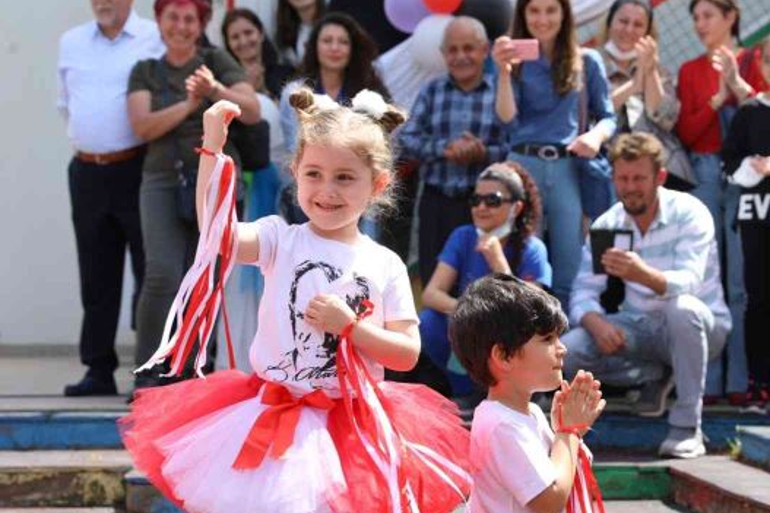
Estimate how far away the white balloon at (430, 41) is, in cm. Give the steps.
Edge pixels: (438, 14), (428, 75)
Physical size ≈ 29.6 cm
Size in pixels = sqrt((438 - 428)^2 + (75 - 14)^2) = 62 px
Focal length ≈ 1710 px
Distance from the camera = focal length * physical size / size in pixels = 1710 * 29.6 / 62 = 816.4 cm
